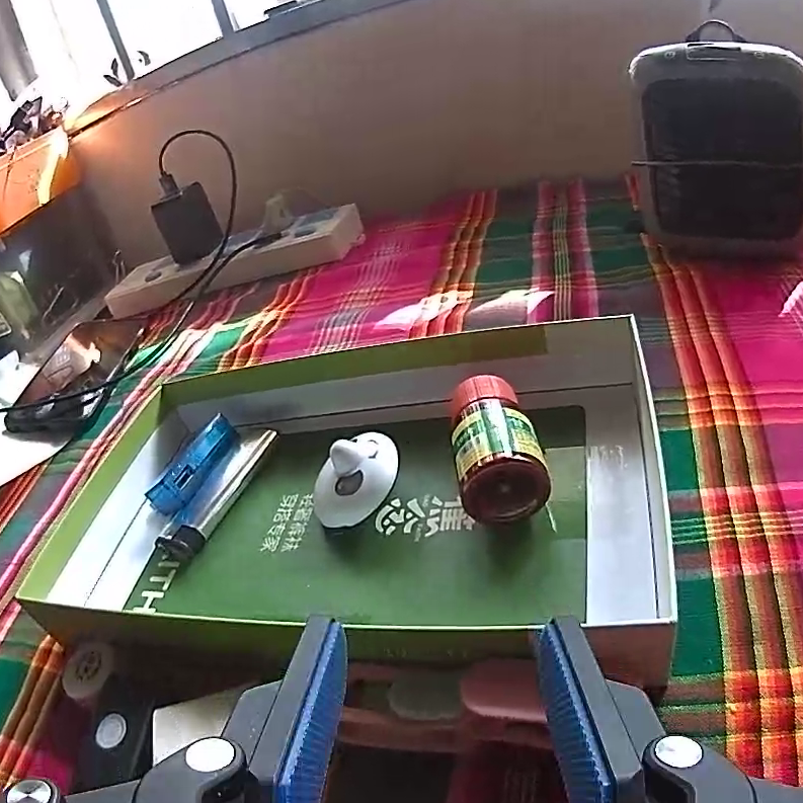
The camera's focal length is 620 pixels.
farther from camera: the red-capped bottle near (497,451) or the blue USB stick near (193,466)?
The blue USB stick.
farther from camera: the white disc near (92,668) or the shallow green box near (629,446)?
The shallow green box.
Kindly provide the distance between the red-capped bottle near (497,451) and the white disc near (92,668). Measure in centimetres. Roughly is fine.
17cm.
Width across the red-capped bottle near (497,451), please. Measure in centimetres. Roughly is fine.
3cm.
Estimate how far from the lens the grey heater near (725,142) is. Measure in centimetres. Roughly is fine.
29cm.
